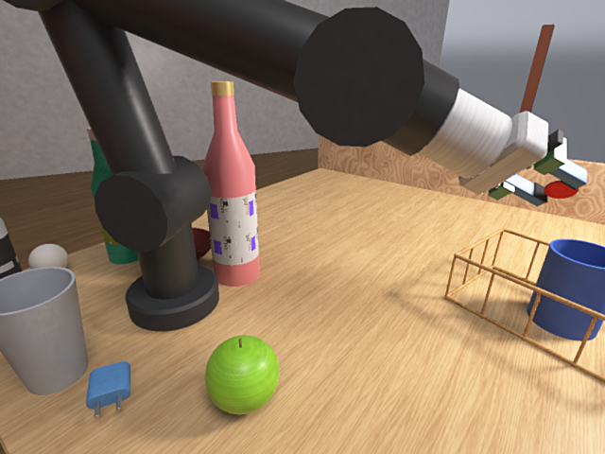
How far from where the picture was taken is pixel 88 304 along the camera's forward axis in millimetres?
499

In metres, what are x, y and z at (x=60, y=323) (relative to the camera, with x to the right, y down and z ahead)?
(-0.240, 0.095, 0.337)

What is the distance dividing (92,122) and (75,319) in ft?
0.694

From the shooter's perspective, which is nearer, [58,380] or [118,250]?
[58,380]

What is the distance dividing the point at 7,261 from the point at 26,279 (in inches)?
5.79

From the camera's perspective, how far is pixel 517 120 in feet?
0.929

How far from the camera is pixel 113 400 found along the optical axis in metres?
0.347

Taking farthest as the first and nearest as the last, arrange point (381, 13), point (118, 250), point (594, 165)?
point (594, 165) > point (118, 250) > point (381, 13)

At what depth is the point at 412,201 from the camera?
0.914 m

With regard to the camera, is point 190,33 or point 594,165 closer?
point 190,33

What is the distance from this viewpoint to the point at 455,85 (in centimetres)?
27.0

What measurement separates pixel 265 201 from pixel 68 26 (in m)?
0.597

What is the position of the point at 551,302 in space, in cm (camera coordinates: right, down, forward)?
(32.6, 9.8, 44.4)

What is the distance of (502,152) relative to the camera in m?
0.285

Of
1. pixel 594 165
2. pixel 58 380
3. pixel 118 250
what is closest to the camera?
pixel 58 380

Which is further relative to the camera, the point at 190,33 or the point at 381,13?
the point at 190,33

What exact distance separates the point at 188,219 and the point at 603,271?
50.2 centimetres

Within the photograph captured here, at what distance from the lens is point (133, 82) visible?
371 millimetres

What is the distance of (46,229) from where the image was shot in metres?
2.144

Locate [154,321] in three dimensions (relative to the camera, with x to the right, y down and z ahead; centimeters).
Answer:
(-19.0, 12.1, 43.5)

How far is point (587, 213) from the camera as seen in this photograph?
798 millimetres

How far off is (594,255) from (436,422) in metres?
0.329

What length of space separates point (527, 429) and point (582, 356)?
0.521ft
